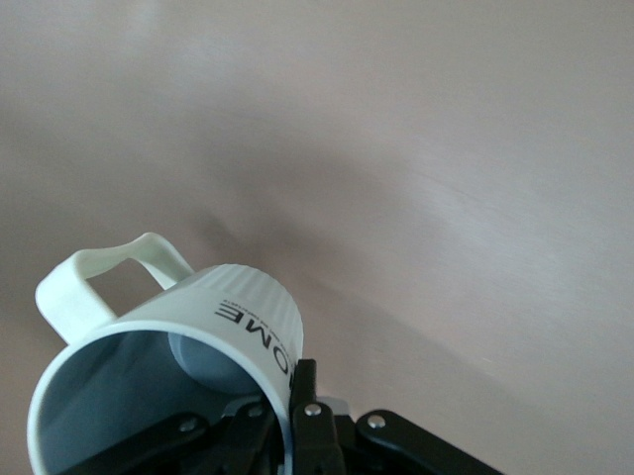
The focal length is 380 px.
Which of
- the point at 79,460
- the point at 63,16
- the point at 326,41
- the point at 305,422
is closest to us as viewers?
the point at 305,422

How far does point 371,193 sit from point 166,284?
14.9 centimetres

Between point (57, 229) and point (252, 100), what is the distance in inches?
7.73

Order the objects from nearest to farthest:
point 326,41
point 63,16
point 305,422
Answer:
point 305,422 → point 326,41 → point 63,16

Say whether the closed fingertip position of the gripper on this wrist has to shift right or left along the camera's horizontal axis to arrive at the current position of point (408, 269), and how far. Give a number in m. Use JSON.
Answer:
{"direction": "right", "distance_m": 0.075}

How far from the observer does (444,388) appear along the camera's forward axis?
283 mm

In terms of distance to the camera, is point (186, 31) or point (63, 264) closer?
point (63, 264)

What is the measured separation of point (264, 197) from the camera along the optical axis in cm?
28.6

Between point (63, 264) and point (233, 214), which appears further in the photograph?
point (233, 214)

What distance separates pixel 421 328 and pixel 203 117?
224mm

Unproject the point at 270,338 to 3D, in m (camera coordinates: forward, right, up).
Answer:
(0.138, -0.018, -0.036)

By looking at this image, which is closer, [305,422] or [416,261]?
[305,422]

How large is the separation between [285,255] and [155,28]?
0.194 m

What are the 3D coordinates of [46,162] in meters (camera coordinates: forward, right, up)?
(0.309, -0.223, 0.062)

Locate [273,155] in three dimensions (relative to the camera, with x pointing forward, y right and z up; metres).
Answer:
(0.280, -0.033, 0.061)

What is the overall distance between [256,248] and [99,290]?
0.141 meters

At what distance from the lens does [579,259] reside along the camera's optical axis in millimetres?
257

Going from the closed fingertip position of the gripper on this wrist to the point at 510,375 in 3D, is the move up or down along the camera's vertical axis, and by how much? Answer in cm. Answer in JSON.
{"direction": "down", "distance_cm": 3.9}

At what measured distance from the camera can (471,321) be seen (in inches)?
10.77

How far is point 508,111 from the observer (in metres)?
0.252

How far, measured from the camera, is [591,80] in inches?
9.49

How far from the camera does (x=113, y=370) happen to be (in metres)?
0.160

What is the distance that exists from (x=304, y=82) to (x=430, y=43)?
88 millimetres

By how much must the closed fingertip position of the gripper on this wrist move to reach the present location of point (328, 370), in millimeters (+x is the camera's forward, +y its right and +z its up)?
(132, 18, -42)

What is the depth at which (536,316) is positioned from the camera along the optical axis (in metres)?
0.266

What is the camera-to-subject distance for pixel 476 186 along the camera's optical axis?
26.1 centimetres

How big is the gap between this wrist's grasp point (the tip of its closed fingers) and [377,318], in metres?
0.132
